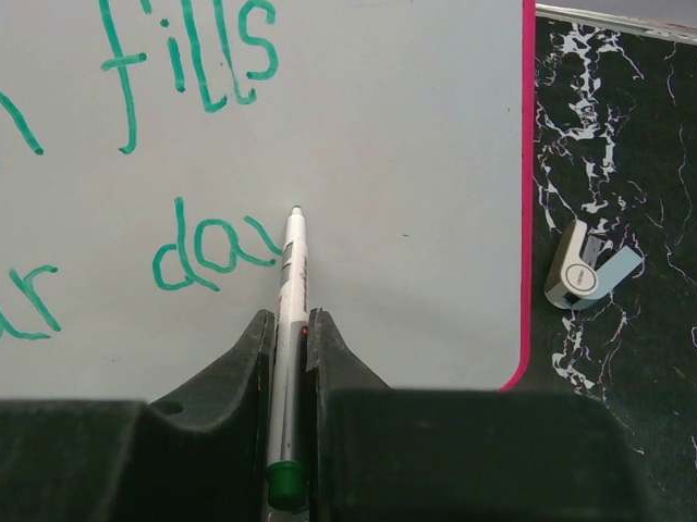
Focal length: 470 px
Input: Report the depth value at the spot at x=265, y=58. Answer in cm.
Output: about 17.8 cm
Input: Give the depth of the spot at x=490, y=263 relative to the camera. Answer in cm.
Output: about 24.8 cm
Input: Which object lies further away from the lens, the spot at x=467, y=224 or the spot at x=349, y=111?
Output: the spot at x=467, y=224
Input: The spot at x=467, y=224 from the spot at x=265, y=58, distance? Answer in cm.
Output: about 12.1 cm
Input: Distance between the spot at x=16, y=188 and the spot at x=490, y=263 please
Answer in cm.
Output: about 21.5 cm
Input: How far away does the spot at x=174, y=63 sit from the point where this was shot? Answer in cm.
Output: about 17.0 cm
